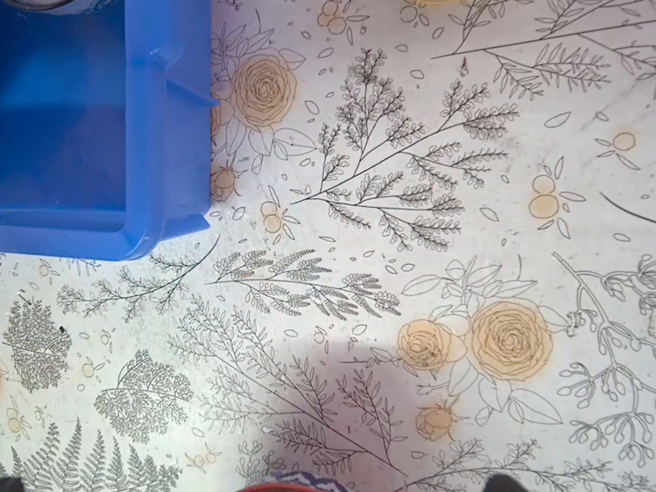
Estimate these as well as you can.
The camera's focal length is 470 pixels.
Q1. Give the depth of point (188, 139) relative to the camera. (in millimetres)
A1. 234 millimetres

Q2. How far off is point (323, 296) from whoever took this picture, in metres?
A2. 0.271 metres

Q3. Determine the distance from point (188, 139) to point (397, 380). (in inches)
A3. 6.6 inches

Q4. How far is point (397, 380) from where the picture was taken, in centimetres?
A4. 26.9 centimetres

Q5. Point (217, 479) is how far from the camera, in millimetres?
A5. 292 millimetres

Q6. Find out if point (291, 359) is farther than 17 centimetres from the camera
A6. yes

